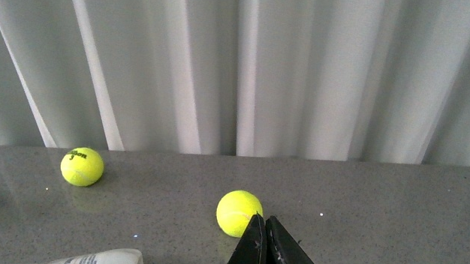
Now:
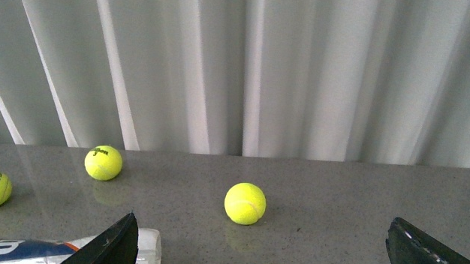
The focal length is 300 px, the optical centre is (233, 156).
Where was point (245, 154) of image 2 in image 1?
[239, 154]
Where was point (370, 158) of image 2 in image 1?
[374, 157]
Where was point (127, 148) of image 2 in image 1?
[110, 149]
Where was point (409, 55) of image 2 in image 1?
[420, 44]
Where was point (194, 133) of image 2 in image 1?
[184, 132]
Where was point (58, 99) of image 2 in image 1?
[31, 96]
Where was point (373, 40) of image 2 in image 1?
[381, 29]
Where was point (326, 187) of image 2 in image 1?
[328, 190]
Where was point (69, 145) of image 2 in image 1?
[47, 146]
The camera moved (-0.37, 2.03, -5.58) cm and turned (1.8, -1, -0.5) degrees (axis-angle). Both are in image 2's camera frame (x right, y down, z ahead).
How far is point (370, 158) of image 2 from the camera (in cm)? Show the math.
Same point in image 1: (374, 157)
Lens distortion: small
Without the rotation = (374, 157) rotated by (-1.8, 1, 0.5) degrees = (380, 168)
Parallax in x = 380 - 370 = 10 px
Pixels from centre = 380 - 233 = 147 px
Depth = (focal length · move right - pixels from centre · move ahead) / parallax = (300 · (-0.37) - 147 · (-5.58)) / 10 = (-111 - (-820.26)) / 10 = 709.26 / 10 = 70.9 cm
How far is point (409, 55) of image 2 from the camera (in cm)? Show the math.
Same point in image 1: (420, 44)
Lens distortion: small
Without the rotation = (420, 44) rotated by (-1.8, 1, 0.5) degrees = (426, 55)
Parallax in x = 426 - 409 = 17 px
Pixels from centre = 426 - 233 = 193 px
Depth = (focal length · move right - pixels from centre · move ahead) / parallax = (300 · (-0.37) - 193 · (-5.58)) / 17 = (-111 - (-1076.94)) / 17 = 965.94 / 17 = 56.8 cm
